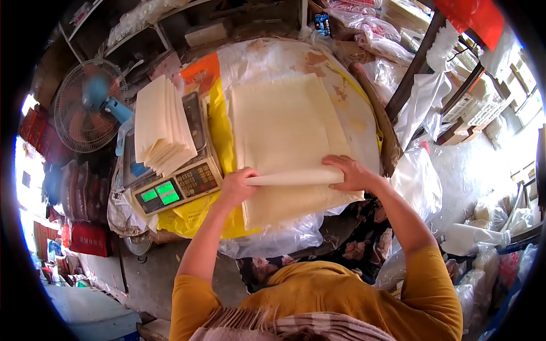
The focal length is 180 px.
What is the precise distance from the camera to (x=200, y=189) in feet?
1.467

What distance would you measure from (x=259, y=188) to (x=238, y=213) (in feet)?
0.306

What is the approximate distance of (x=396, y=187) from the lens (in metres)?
0.721

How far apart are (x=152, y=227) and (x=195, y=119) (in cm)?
40.5

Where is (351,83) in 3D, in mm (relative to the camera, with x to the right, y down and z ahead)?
(266, -327, 595)

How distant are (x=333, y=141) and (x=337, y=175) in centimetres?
14.0

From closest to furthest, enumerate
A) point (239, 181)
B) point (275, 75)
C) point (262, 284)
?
point (239, 181), point (262, 284), point (275, 75)

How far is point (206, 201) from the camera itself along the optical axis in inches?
18.11

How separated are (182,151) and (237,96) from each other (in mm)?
308

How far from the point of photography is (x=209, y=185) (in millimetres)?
453

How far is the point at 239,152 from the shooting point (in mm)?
507

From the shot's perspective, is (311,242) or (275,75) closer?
(311,242)

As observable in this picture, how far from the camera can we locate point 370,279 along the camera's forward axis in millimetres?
433

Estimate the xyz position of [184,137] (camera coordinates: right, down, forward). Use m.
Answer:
(-0.243, -0.073, 0.377)

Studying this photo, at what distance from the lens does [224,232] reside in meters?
0.442

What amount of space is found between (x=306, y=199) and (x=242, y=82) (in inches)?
18.60

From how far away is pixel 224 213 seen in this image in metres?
0.361

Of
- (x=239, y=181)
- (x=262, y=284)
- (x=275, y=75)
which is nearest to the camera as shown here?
(x=239, y=181)

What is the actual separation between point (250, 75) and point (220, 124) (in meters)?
0.242

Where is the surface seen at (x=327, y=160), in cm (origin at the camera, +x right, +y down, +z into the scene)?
(11.3, -1.6, 44.6)

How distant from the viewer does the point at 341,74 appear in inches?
24.63
